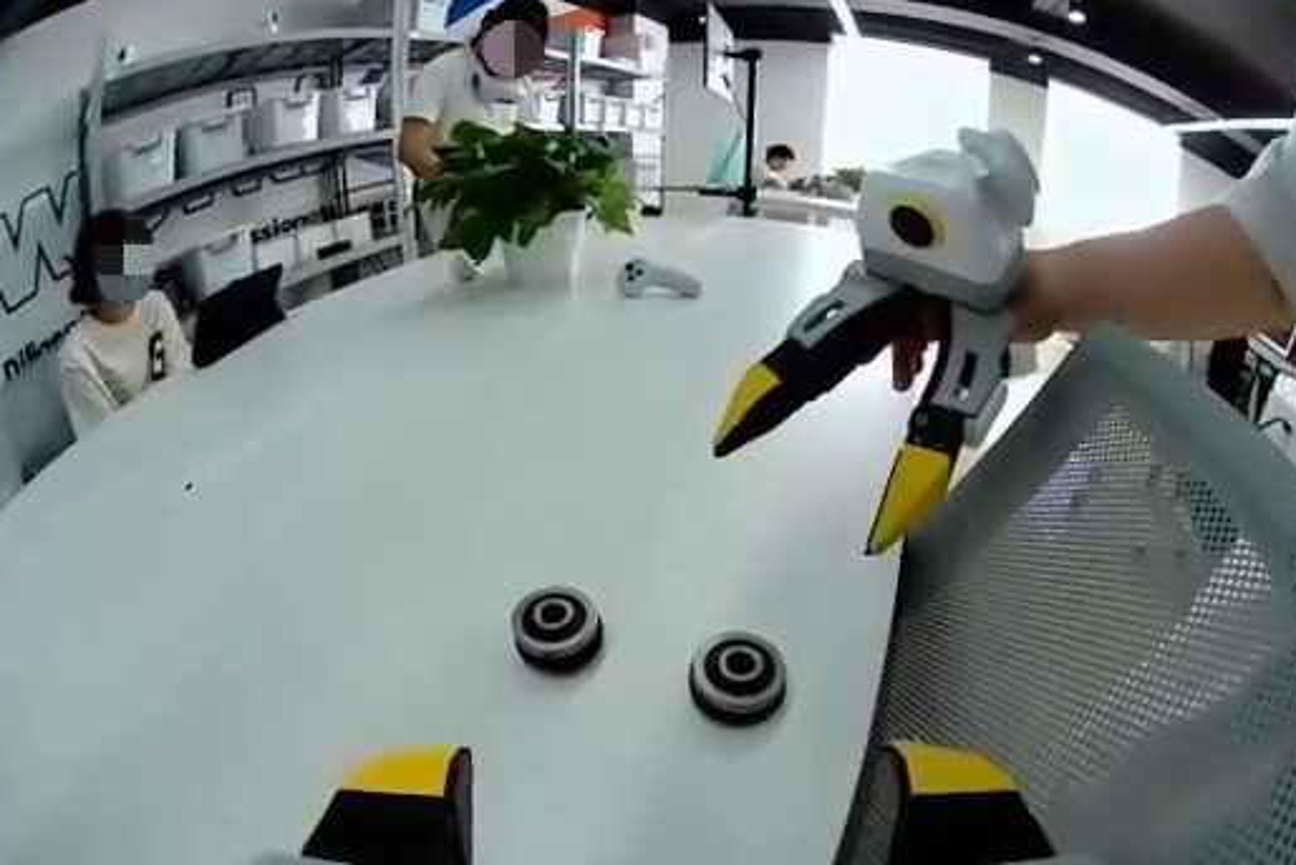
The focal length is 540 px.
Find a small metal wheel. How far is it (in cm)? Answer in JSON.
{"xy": [737, 672], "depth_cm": 22.7}
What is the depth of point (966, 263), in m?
0.192
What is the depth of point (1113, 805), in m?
0.118
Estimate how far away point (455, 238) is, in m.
0.719
